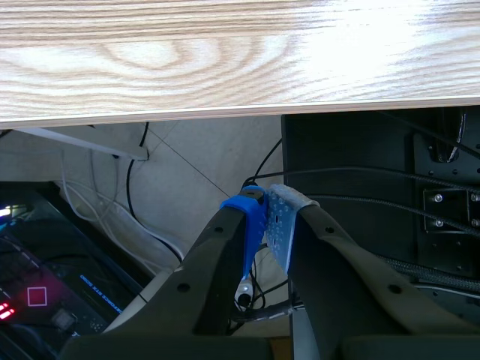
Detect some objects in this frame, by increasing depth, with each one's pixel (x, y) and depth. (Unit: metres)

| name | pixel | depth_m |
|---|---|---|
| black cable | [429, 286] | 0.334 |
| black cable | [433, 276] | 0.336 |
| black cable | [469, 230] | 0.347 |
| black cable | [412, 124] | 0.368 |
| black cable | [287, 307] | 0.369 |
| white metal table leg | [91, 138] | 0.558 |

